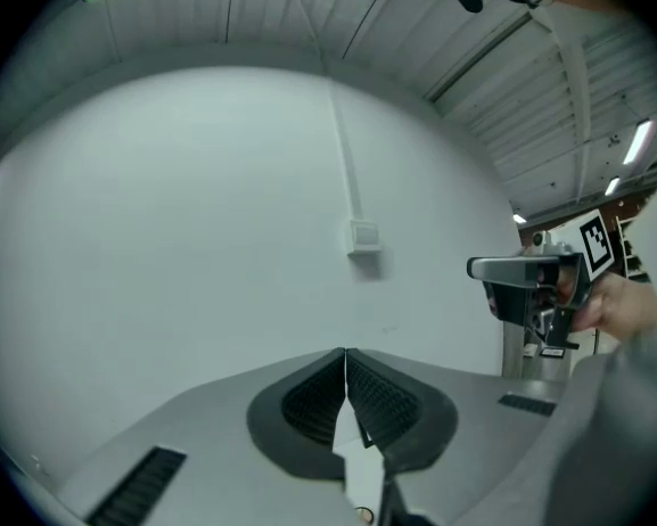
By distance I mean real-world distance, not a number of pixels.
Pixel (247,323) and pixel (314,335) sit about 6.1 inches from each other.
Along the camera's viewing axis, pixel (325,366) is 3.4 inches out.
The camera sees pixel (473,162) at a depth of 38.5 inches.
